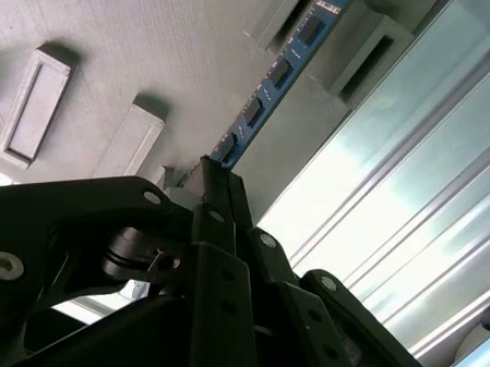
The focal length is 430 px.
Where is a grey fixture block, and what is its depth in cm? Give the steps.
Location: (50, 72)
Endpoints: (16, 97), (53, 113)
Size in the image = sqrt((53 - 16)^2 + (113 - 97)^2) = 40 px
Real size ≈ 1.7 cm
Distance = focal length * real size / size in the image = 430 * 1.7 / 40 = 18.3 cm
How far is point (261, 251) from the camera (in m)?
0.117
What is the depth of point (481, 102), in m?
0.205
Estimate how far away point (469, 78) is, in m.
0.199
